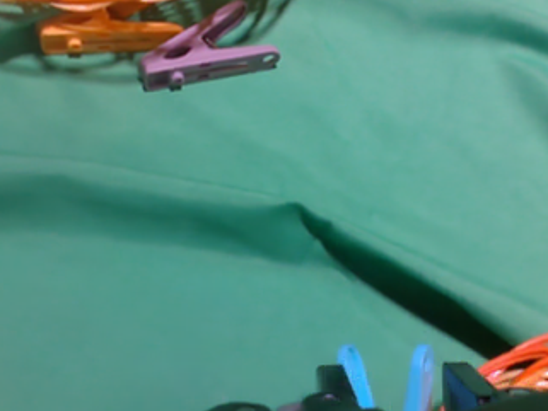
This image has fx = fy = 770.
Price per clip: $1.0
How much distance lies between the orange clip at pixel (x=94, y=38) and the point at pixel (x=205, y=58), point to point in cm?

4.4 centimeters

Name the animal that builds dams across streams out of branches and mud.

The beaver builds dams out of branches and mud.

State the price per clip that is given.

The price per clip is $1.0.

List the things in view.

Green cloth, orange clip, purple clip, dark wire loops, blue gripper tips, orange strands

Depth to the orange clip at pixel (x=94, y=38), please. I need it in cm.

30.3 centimeters

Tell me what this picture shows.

A wrinkled green cloth with orange and purple clips at the top left, blue-tipped gripper fingers at the bottom edge, and a bundle of orange strands at the lower right.

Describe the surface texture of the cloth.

Smooth with folds and creases

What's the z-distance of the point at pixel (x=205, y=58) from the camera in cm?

30.7 centimeters

